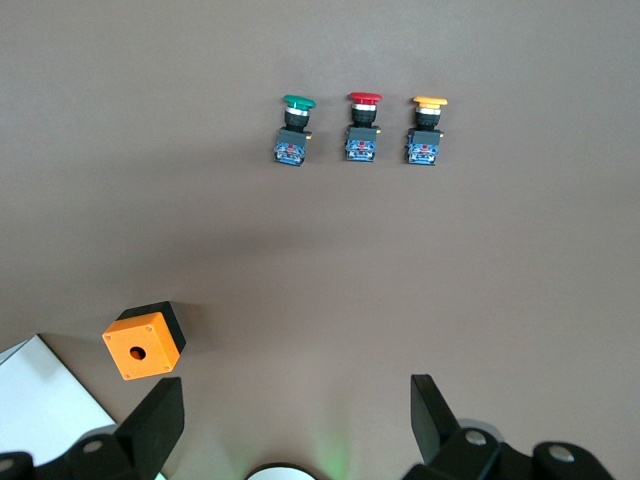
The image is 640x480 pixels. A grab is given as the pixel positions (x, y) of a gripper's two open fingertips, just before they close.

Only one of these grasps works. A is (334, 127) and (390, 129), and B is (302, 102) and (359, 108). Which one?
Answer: A

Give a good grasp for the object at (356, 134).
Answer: [[339, 125], [387, 129]]

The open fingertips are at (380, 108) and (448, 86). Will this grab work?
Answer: No

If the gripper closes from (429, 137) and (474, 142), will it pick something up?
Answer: No

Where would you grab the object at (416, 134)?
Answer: [[400, 128], [446, 133]]

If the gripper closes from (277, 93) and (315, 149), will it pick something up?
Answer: Yes

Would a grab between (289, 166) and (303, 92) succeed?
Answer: Yes

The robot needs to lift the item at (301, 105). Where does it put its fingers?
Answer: [[273, 125], [320, 136]]

